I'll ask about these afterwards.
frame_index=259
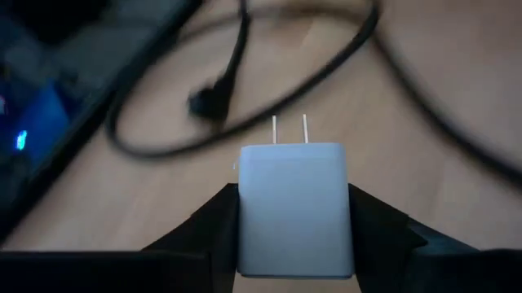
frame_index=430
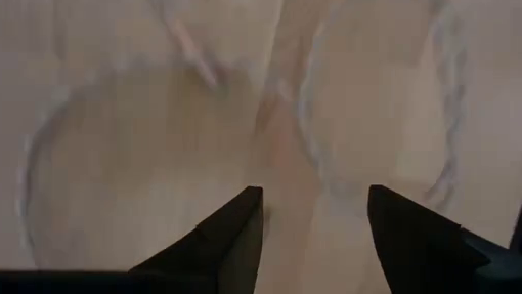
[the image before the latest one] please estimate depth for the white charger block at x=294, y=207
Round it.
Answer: Approx. 4 in
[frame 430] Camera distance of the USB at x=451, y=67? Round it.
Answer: Approx. 8 in
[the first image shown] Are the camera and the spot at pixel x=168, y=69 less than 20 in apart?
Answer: Yes
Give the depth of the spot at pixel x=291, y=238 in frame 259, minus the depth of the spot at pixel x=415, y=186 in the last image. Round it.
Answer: -5 in
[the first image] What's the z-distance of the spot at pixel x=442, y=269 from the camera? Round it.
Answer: Approx. 2 in
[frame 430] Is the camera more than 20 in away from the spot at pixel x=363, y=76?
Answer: No
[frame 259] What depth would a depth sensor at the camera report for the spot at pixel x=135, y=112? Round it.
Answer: Approx. 12 in
